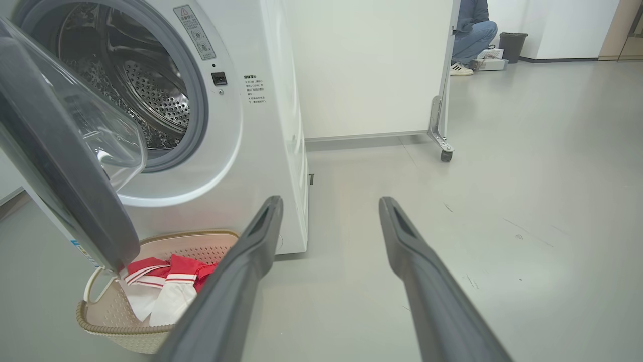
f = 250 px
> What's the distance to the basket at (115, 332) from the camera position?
In this image, the depth of the basket at (115, 332) is roughly 336mm.
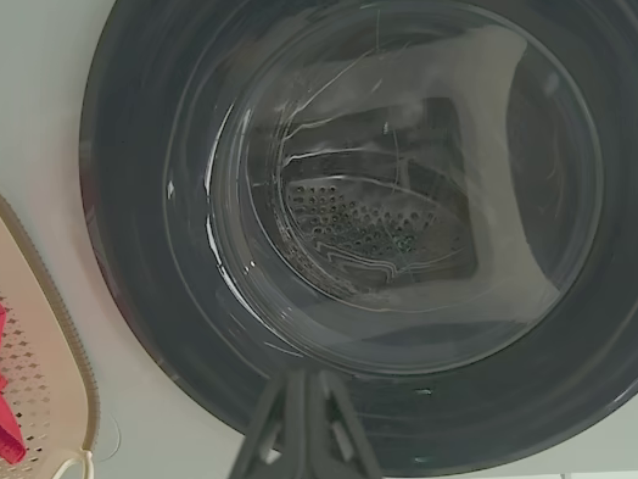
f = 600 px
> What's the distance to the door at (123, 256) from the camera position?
In this image, the depth of the door at (123, 256) is roughly 388mm.
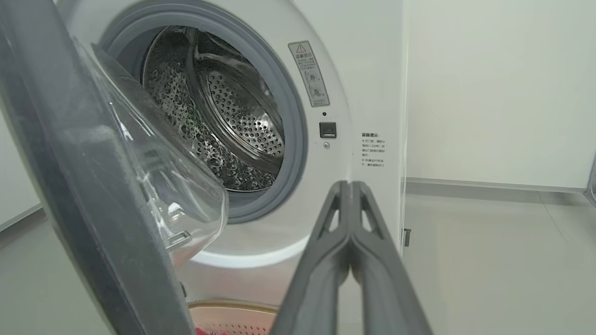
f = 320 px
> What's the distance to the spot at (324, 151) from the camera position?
In this image, the depth of the spot at (324, 151) is roughly 373mm.
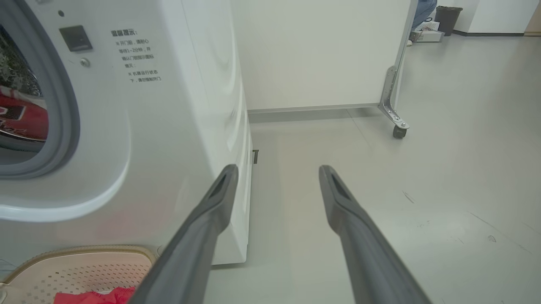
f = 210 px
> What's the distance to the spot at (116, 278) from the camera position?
In this image, the depth of the spot at (116, 278) is roughly 351mm.
